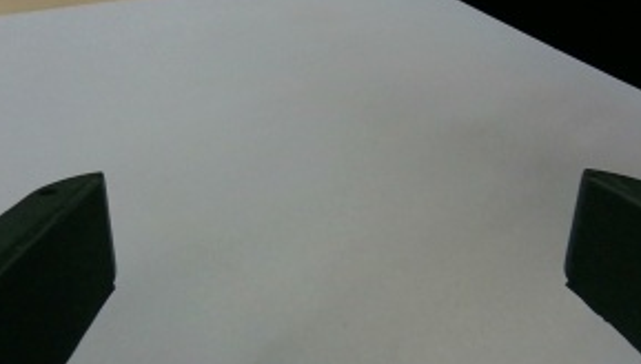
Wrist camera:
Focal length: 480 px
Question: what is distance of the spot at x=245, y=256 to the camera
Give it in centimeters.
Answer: It's roughly 24.9 cm from the lens.

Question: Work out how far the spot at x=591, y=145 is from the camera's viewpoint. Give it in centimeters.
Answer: 40.6 cm from the camera.

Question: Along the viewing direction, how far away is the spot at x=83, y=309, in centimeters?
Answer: 7.5 cm or so.

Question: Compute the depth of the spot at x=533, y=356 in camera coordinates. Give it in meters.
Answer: I'd say 0.243 m.

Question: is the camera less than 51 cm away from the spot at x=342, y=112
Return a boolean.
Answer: true

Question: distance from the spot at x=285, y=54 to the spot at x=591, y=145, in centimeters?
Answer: My estimate is 26.8 cm.

